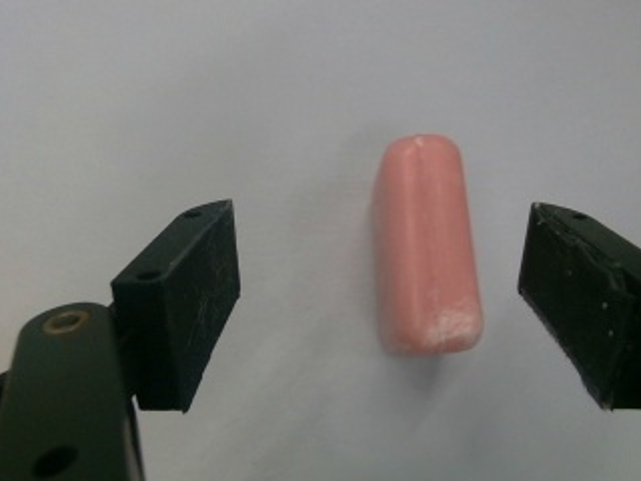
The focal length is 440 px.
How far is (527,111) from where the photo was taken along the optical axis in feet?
0.696

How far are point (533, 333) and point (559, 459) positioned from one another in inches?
1.99

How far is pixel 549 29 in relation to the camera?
0.741 feet

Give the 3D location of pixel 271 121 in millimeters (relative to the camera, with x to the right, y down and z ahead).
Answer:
(-23, -58, 215)

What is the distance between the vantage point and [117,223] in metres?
0.203

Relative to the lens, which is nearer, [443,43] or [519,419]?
[519,419]

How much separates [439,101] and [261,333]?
14.1cm

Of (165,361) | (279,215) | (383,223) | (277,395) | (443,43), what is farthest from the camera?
(443,43)

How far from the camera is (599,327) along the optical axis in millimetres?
76

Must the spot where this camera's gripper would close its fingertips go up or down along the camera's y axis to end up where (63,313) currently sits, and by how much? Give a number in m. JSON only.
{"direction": "down", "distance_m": 0.017}

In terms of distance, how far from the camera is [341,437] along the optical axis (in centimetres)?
17.5

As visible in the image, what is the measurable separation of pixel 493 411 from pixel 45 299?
0.196m

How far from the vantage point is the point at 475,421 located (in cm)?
17.4

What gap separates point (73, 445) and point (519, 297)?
0.179 meters

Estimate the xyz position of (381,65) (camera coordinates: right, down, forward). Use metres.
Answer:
(0.032, -0.090, 0.221)

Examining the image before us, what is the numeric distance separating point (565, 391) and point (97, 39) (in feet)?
0.921

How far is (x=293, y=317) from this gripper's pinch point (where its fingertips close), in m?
0.093

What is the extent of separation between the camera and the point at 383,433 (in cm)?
17.5

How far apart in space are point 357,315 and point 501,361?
0.212 feet

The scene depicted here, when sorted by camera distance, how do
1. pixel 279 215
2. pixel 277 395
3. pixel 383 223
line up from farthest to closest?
pixel 279 215 → pixel 277 395 → pixel 383 223

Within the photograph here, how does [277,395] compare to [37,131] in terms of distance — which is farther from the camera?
[37,131]

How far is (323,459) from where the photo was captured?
0.568 feet

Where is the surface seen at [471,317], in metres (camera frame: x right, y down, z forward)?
(0.048, 0.024, 0.134)

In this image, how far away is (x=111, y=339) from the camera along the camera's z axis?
0.070 metres

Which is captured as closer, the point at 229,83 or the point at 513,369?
the point at 513,369

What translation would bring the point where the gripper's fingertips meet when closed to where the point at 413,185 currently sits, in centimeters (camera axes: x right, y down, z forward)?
(1.9, -1.4, 4.1)

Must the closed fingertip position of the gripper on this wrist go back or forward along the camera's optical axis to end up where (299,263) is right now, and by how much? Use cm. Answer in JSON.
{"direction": "forward", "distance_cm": 8.8}
